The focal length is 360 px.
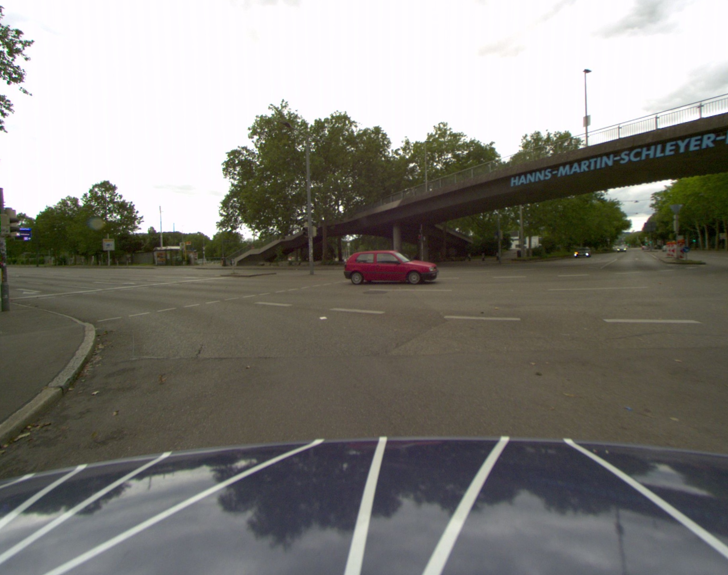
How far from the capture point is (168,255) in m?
54.9

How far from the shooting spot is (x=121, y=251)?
6633cm

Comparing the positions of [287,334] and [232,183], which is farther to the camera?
[232,183]

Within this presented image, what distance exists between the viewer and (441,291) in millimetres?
11802

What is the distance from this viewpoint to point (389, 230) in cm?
4395

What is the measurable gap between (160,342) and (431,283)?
9.34 meters

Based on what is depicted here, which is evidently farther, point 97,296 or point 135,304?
point 97,296

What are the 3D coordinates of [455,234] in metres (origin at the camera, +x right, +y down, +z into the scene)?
(14.52, -8.46, 55.06)

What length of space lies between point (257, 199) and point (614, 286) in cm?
3249

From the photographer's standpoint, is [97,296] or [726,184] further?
[726,184]

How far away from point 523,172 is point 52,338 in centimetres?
2288

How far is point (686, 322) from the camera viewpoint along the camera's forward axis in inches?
248

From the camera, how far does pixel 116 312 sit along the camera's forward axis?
11454 mm

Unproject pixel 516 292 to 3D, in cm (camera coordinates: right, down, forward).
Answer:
(472, 13, 1087)

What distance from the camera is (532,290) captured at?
1125 cm

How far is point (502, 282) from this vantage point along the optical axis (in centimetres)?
1350

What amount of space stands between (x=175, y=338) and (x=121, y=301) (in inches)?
318

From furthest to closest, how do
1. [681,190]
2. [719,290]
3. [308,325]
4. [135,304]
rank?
[681,190] > [135,304] > [719,290] > [308,325]

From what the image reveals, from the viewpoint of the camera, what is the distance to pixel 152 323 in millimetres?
8703

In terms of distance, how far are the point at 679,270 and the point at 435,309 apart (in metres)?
15.5

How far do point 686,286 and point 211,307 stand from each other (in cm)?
1480

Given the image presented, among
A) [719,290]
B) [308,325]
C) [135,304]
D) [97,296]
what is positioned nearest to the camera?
[308,325]

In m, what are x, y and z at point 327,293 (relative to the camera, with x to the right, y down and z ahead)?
(-1.29, 0.20, 13.50)
